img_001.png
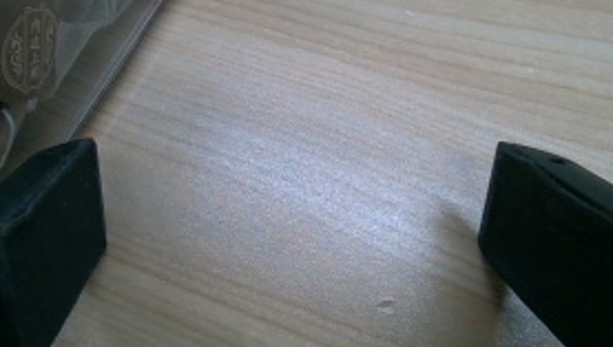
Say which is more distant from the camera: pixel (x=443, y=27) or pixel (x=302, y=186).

pixel (x=443, y=27)

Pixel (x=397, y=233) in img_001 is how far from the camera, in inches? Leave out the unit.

4.1

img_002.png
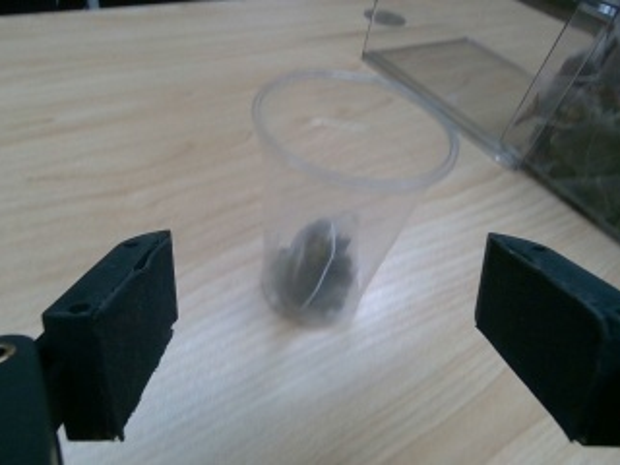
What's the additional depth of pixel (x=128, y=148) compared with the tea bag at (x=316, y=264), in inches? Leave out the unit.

3.8

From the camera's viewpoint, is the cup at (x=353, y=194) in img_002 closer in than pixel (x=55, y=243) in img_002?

yes

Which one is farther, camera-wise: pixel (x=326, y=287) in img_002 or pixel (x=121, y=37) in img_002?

pixel (x=121, y=37) in img_002

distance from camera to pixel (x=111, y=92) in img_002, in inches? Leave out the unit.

11.7

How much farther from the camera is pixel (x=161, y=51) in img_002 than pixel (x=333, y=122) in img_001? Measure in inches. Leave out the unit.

9.3

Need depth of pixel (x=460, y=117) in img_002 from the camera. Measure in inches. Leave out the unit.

13.0

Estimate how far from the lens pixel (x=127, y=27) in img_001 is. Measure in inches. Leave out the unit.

4.5

